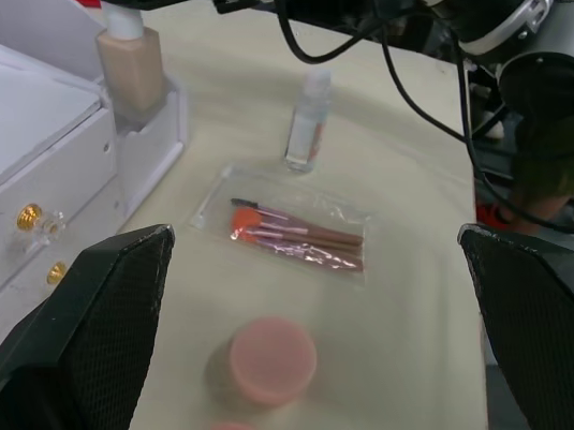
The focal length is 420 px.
For this image, determine the depth of point 103,222. I need it in cm. Reply in plain English. Answer: The distance between the camera and point 103,222 comes out to 27.4 centimetres.
Please report how much more distance separates the camera from point 570,82 than from point 144,258. I need it in cm. Reply in plain English. Answer: The camera's distance to point 570,82 is greater than its distance to point 144,258 by 19.8 centimetres.
Say the depth of point 98,265. I need it in cm. Reply in plain English. Answer: The depth of point 98,265 is 7.1 centimetres.
For the log: distance between point 98,265 and point 570,82 in cm? Reply in plain English. Answer: A straight line from point 98,265 to point 570,82 would be 32.1 centimetres long.
What's the distance to point 335,285 from the camera position in cm? Reply in plain English. Answer: Measured from the camera, point 335,285 is 33.1 centimetres away.
In this image, which is closer: point 152,40 or point 328,241? Reply in plain English. Answer: Of point 152,40 and point 328,241, the shallower in depth is point 152,40.
